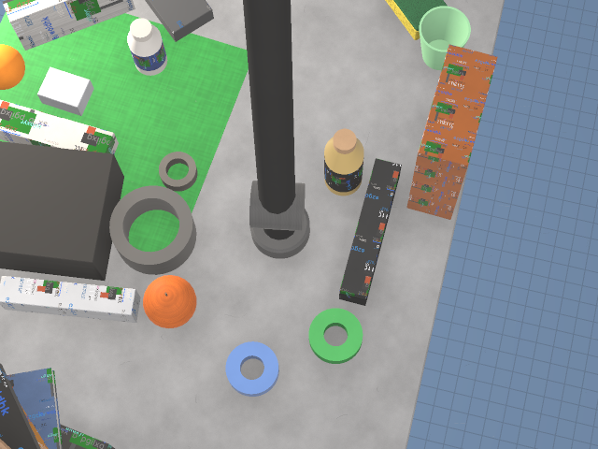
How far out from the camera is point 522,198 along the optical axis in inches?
98.35

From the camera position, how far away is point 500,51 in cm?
261.1

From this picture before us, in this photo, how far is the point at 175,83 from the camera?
1660 millimetres

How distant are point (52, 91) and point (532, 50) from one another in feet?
4.375

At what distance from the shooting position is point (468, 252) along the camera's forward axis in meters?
2.463

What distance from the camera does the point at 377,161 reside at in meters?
1.566

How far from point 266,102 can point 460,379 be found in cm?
127.4

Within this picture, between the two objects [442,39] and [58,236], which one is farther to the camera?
[442,39]

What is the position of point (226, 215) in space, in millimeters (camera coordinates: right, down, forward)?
(-100, -12, 1595)

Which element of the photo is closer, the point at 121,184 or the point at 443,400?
the point at 121,184

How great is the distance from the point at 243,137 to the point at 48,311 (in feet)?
1.190

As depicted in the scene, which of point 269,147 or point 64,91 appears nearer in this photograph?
point 269,147

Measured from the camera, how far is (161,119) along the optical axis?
5.389ft

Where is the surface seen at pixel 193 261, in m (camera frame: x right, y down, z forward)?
(-0.144, 0.050, 1.575)

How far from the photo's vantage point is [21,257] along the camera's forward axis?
4.944ft

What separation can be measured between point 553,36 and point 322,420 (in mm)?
1419

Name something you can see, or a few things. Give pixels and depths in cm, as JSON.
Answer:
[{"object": "bottle", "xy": [147, 47], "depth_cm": 159.3}]

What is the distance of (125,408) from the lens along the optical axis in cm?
151.3
